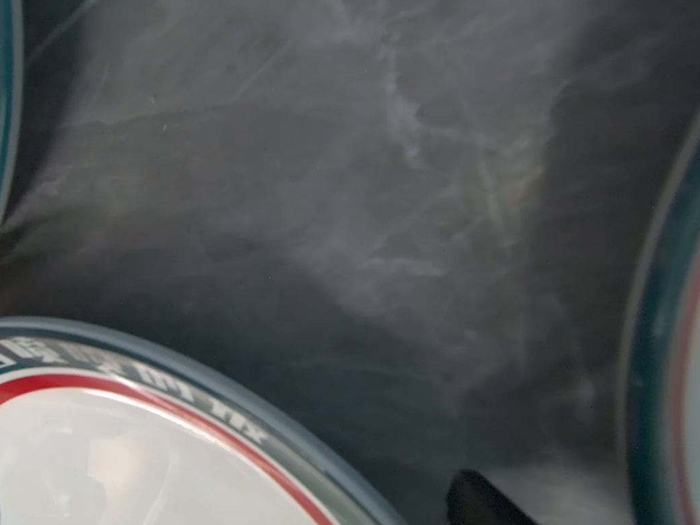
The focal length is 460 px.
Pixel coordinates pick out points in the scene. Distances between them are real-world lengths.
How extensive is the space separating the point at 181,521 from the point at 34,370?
57 millimetres

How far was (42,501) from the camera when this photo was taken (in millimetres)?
127

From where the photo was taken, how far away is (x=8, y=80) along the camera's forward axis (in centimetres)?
7.0

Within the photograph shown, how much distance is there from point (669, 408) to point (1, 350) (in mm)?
132

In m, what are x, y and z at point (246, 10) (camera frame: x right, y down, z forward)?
(-0.021, -0.047, 0.087)

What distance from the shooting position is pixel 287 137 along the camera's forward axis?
0.310ft

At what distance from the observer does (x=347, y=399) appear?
114mm

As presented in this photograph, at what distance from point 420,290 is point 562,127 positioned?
0.037 meters

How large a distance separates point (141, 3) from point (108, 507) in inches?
5.08

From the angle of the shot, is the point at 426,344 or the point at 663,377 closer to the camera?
the point at 663,377

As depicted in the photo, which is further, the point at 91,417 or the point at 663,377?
the point at 91,417

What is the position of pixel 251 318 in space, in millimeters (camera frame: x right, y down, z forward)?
(-24, 13, 110)

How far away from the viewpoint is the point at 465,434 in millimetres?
114

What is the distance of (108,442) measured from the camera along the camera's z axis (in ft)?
0.379

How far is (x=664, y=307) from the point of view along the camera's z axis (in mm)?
78

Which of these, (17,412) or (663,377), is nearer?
(663,377)

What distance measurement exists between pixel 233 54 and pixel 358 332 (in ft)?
0.206

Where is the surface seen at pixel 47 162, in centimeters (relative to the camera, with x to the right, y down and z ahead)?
(-7.7, -2.4, 10.1)

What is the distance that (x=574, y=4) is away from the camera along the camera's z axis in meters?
0.085

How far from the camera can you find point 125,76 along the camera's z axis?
0.092m
